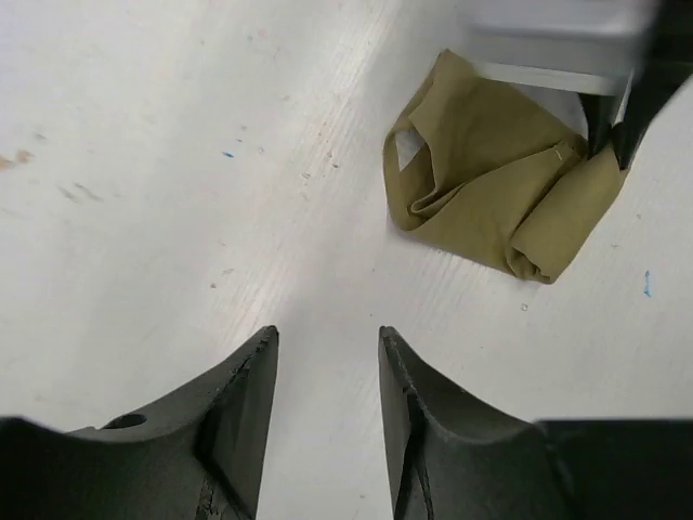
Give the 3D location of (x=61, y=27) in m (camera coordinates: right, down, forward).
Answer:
(-0.172, -0.139, 0.245)

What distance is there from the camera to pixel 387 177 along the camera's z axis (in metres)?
0.253

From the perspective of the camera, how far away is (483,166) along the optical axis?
248mm

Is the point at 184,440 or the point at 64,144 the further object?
the point at 64,144

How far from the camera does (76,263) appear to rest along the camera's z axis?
0.822ft

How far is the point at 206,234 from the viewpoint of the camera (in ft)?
0.829

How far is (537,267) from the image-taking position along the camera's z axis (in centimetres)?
24.1

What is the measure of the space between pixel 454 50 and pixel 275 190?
0.449 feet

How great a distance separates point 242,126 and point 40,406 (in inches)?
8.22

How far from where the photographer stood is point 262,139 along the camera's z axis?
9.91 inches

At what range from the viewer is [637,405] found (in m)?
0.265

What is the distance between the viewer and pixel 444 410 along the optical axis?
3.07 inches

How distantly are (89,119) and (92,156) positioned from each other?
2.2 cm

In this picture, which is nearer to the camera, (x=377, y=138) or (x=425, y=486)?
(x=425, y=486)

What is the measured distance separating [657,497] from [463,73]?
25.8 cm

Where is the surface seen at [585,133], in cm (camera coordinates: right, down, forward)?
(14.3, -8.0, 25.7)

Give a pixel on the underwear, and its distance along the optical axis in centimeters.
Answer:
[476, 173], 24.8 centimeters
